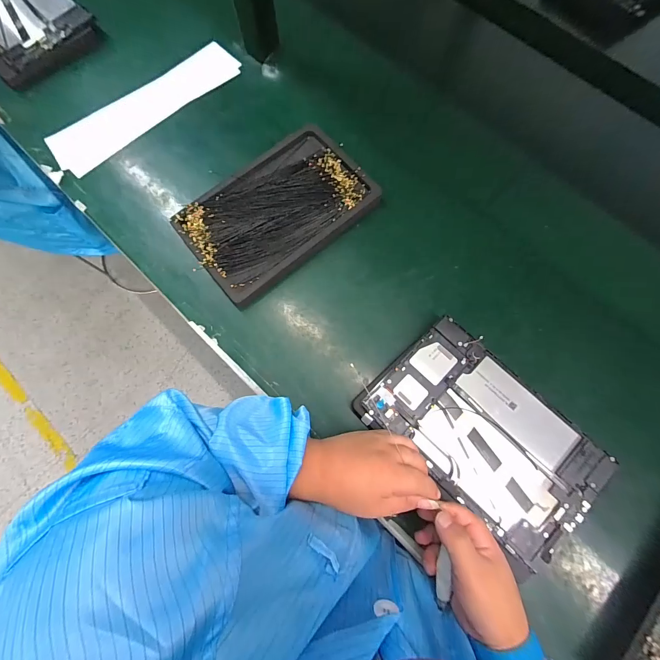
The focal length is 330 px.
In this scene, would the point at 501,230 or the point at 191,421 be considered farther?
the point at 501,230

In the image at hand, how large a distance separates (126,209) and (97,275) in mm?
969

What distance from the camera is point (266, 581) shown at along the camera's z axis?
196mm

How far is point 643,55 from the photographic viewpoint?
3.393 ft

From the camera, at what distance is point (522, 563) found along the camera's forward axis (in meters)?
0.328

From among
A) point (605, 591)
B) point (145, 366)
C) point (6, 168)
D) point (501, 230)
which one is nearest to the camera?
point (605, 591)

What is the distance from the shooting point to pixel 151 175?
474 mm

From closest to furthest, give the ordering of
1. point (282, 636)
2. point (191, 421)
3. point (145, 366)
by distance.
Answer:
point (282, 636), point (191, 421), point (145, 366)

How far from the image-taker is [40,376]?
3.797ft

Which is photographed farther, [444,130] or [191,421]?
[444,130]

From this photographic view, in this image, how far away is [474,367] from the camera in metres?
0.376

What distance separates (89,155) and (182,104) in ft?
0.515

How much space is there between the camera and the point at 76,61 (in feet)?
1.741

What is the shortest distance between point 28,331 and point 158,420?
134.8 cm

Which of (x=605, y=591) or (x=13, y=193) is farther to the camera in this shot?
(x=13, y=193)

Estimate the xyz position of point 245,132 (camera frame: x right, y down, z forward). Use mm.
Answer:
(-128, -297, 497)

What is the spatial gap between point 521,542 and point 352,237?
39.1 centimetres

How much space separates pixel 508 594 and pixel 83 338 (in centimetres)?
140.6

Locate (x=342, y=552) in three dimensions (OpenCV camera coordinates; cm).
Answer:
(1.0, 17.0, 25.2)

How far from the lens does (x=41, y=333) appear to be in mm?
1205

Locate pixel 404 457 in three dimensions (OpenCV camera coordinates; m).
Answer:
(0.069, 0.118, 0.306)

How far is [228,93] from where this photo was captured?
515 millimetres

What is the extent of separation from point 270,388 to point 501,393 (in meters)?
0.267
